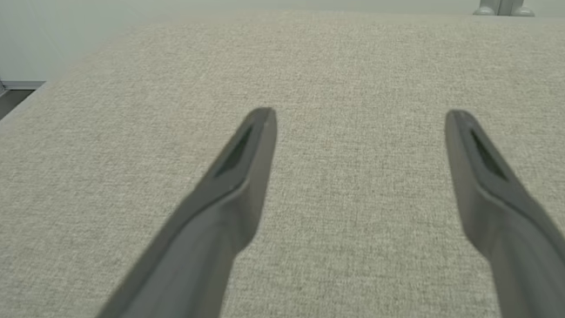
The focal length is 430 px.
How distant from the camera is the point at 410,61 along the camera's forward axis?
309 mm

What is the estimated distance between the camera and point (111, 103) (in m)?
0.33

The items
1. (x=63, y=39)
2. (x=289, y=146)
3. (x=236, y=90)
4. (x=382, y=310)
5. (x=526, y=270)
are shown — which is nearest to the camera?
(x=526, y=270)

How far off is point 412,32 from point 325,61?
9.1 centimetres

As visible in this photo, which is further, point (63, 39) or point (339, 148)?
point (63, 39)

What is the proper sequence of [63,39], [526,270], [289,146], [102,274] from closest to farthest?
1. [526,270]
2. [102,274]
3. [289,146]
4. [63,39]

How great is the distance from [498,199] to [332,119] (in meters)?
0.20

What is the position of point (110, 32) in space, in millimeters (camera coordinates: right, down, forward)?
(-322, -240, 831)

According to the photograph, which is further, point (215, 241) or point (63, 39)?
point (63, 39)

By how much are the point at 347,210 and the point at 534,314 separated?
158 mm

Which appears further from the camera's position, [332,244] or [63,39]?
[63,39]

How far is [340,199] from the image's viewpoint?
22.4 cm

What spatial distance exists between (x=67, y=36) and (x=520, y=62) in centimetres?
83.2

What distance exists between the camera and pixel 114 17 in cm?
80.8

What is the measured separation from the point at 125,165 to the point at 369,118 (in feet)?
0.49

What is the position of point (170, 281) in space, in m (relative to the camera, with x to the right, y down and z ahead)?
(-0.016, 0.018, 0.069)

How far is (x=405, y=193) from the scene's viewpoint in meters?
0.22

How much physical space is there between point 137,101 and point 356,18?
208 mm

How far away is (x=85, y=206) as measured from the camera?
25.1cm

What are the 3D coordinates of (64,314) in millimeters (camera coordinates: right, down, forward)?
(-92, 66, 207)

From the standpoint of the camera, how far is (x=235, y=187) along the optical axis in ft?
0.27

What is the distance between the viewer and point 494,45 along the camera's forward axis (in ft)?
1.04

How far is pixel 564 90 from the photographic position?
26.2 centimetres
